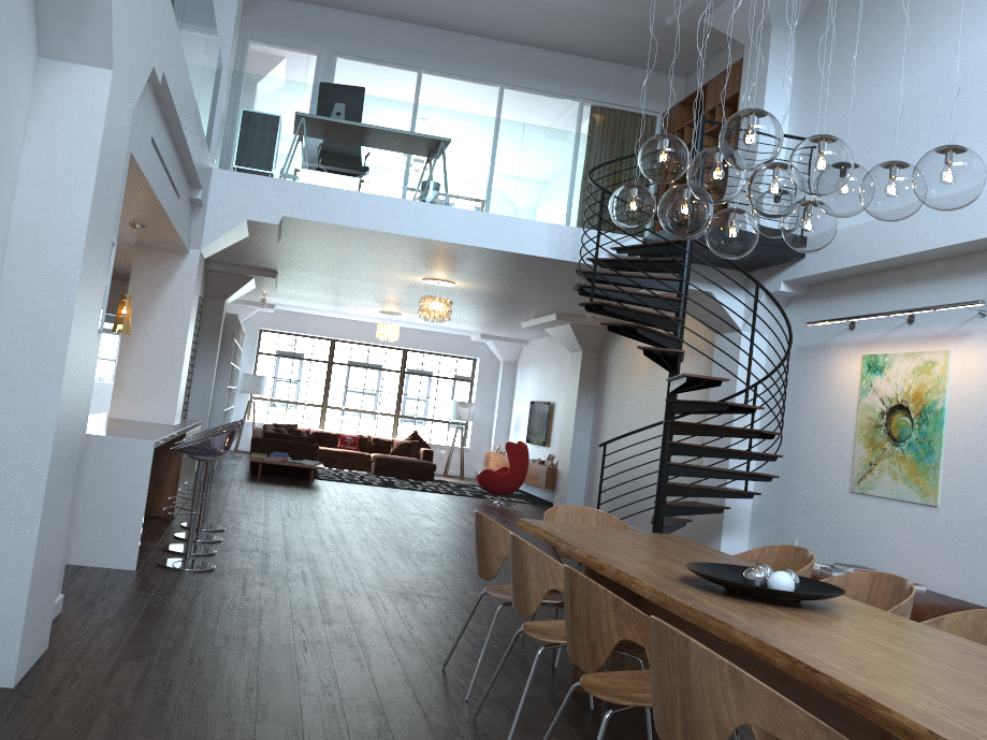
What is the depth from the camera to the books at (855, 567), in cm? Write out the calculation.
Edge pixels: (834, 566), (876, 570)
Actual size parallel to the image plane ≈ 34.0 cm
Apparent size = √((876 - 834)² + (570 - 566)²) = 42 px
Focal length ≈ 950 px
Depth = focal length × actual size / apparent size = 950 × 34.0 / 42 = 769.0 cm
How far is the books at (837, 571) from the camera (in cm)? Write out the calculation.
Edge pixels: (814, 571), (854, 570)
Actual size parallel to the image plane ≈ 30.3 cm
Apparent size = √((854 - 814)² + (571 - 570)²) = 40 px
Depth = focal length × actual size / apparent size = 950 × 30.3 / 40 = 719.6 cm
